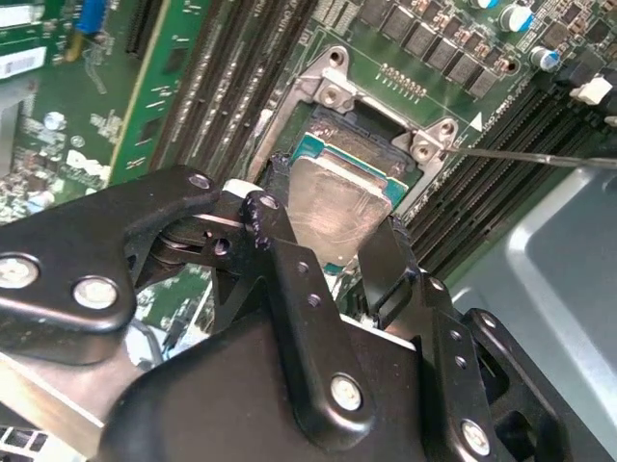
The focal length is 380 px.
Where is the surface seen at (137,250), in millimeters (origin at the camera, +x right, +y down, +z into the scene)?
(-36, 5, 81)

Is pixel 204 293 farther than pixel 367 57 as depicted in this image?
Yes

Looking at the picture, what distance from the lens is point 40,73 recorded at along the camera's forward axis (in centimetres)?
13.1

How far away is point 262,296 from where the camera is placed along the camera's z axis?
0.290ft

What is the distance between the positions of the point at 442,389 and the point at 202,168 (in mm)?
138

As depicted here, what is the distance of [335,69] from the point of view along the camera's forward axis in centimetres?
15.0

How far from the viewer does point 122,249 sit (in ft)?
0.23

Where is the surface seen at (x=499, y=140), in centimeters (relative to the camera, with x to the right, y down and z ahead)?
(8.4, -3.9, 16.5)

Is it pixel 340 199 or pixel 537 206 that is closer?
pixel 340 199

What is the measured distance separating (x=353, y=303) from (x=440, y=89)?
0.387 ft

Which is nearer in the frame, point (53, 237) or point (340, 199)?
point (53, 237)

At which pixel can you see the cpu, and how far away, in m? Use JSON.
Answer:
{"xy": [334, 198], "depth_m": 0.144}

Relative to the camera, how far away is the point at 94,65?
0.501ft

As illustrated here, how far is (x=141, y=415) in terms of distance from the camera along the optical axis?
0.05 m

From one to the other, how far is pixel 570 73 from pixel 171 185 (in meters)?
0.14

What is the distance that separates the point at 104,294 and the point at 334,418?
0.04 meters

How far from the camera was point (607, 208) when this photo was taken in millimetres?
157

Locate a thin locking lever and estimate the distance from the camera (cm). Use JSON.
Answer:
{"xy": [540, 156], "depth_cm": 11.9}

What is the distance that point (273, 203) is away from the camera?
0.11m
